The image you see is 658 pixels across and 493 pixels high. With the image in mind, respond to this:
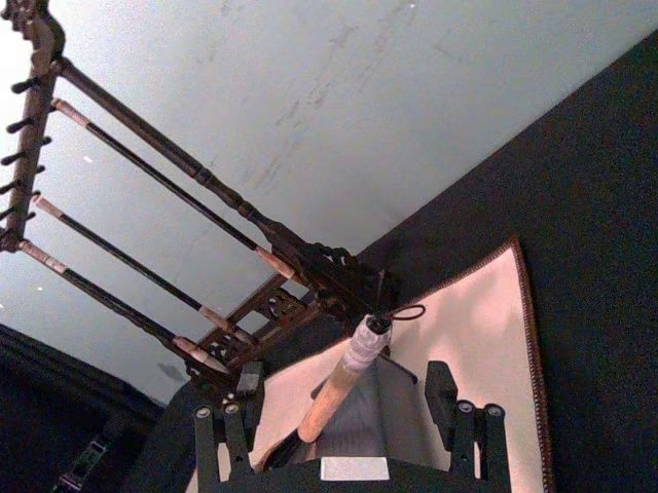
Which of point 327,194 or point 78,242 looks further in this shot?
point 78,242

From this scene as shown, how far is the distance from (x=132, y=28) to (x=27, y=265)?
0.592 m

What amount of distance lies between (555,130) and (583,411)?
24.1 cm

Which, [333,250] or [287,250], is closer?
[287,250]

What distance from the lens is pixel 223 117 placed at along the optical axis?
0.461m

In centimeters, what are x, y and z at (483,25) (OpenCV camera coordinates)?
(13.3, -18.9, 34.1)

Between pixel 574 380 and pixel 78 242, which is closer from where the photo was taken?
pixel 574 380

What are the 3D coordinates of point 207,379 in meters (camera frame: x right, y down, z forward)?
(-0.147, 0.163, 0.496)

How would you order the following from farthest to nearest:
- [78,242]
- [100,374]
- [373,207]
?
[100,374] > [78,242] > [373,207]

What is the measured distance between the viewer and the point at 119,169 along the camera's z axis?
554 mm

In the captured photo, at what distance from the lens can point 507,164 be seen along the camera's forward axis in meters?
0.367

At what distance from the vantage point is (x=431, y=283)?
1.162 feet

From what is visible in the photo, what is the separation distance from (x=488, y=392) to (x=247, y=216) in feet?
0.696

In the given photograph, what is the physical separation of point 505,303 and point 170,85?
40.9 cm

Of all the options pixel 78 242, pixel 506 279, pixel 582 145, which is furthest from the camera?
pixel 78 242

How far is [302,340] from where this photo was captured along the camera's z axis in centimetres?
51.5

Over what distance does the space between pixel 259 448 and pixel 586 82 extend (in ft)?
1.538

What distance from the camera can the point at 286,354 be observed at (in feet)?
1.738

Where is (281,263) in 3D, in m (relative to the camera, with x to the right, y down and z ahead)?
(-0.038, 0.014, 0.338)

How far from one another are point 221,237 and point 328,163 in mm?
220

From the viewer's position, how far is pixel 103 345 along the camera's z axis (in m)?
0.942

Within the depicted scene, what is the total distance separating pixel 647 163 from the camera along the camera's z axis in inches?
9.43

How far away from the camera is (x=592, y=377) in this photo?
0.624 feet
